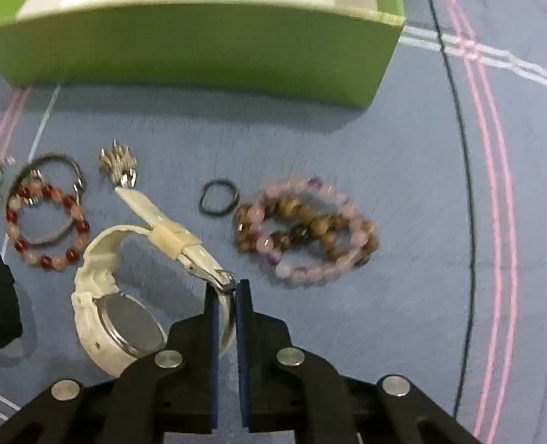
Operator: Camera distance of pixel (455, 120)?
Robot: About 0.198 meters.
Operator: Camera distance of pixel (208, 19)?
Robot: About 0.138 meters.
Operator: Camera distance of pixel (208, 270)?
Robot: About 0.116 meters.
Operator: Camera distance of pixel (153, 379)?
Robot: About 0.068 meters.
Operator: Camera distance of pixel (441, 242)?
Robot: About 0.177 meters.
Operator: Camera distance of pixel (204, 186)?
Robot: About 0.182 meters.
